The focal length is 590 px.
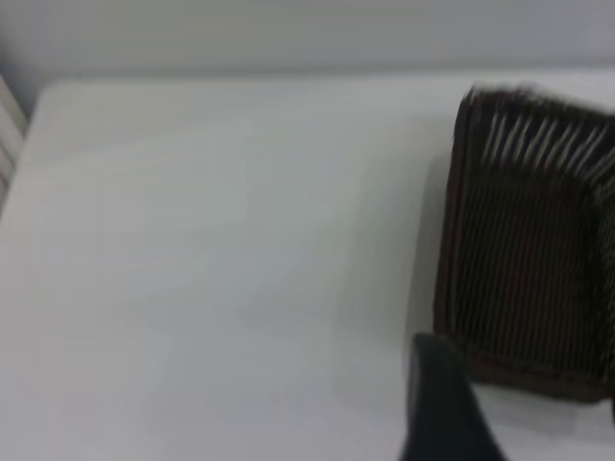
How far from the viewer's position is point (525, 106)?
1.852 ft

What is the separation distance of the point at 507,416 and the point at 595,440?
70 millimetres

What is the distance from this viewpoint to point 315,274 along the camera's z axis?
1.860 ft

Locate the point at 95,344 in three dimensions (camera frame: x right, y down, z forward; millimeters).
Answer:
(-193, 94, 523)

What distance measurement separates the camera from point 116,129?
2.183 ft

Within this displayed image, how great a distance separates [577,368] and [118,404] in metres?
0.389

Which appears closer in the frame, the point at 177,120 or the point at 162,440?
the point at 162,440

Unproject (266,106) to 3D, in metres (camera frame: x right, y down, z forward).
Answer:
(-0.055, -0.154, 0.690)

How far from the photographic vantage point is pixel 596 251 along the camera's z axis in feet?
1.874

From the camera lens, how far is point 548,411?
0.500m

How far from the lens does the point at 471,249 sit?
576 millimetres

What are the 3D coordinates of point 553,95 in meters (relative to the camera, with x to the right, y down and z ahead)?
(0.285, -0.170, 0.708)

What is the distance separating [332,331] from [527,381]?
0.173m

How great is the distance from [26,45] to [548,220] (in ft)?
1.990

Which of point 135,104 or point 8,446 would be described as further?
point 135,104

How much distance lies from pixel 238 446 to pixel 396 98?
1.421 feet

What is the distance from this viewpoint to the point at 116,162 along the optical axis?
63.9cm

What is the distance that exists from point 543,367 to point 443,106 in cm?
37.8

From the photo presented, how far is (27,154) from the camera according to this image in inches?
25.33

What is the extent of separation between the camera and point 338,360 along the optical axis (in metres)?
0.519
